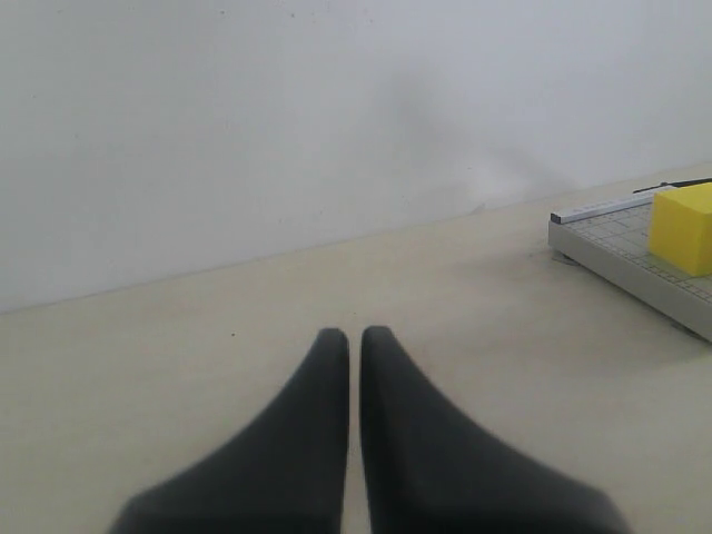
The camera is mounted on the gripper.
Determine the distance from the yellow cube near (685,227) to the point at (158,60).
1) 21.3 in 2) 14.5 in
1
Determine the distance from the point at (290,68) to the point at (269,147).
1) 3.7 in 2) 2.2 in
1
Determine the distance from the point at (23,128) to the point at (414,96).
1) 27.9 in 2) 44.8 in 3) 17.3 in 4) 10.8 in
3
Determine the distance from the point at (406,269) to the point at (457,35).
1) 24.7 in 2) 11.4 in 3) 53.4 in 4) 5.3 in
2
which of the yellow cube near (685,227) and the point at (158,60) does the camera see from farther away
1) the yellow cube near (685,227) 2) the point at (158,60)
2
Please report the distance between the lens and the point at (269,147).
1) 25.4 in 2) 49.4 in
1
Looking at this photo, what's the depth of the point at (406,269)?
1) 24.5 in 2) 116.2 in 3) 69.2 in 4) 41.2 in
1
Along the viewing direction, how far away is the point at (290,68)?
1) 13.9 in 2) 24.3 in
2
